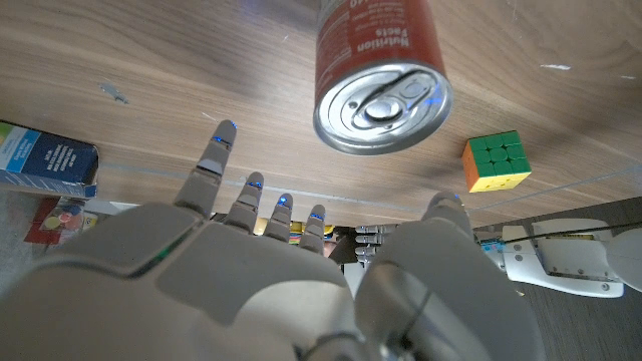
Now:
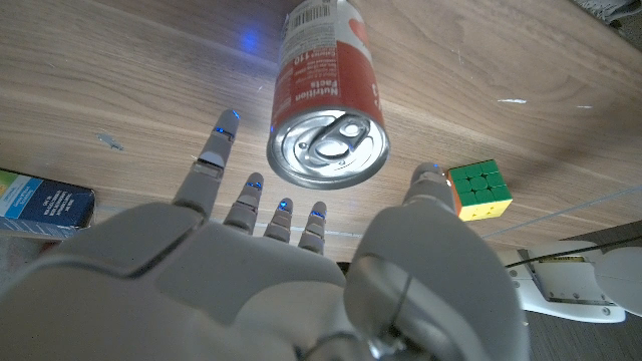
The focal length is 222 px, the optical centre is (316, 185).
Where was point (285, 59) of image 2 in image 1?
[335, 0]
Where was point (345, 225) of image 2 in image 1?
[352, 191]
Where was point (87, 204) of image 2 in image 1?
[91, 160]
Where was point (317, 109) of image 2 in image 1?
[383, 63]
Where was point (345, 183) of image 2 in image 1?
[385, 148]
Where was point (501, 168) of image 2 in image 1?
[521, 140]
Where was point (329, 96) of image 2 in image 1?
[399, 48]
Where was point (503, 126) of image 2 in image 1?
[536, 95]
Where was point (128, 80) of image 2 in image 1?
[136, 20]
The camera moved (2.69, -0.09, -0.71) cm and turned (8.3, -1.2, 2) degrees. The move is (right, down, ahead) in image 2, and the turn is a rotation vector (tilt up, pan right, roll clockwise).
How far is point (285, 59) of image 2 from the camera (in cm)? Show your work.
Same point in image 1: (335, 0)
Lens distortion: small, but non-square pixels can throw off triangulation
Depth by eye ≈ 12.7 cm
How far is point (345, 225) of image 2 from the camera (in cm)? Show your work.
Same point in image 1: (352, 191)
Lens distortion: small
With the camera's turn undone = (352, 191) rotated by (-8.3, 1.2, -2) degrees = (358, 222)
Parallax in x = 358 - 345 = 13 px
Pixels from centre = 358 - 316 = 42 px
Depth = (focal length × move right - pixels from centre × move ahead) / parallax = (222 × 2.69 - 42 × (-0.71)) / 13 = (597.18 - (-29.82)) / 13 = 627 / 13 = 48.2 cm
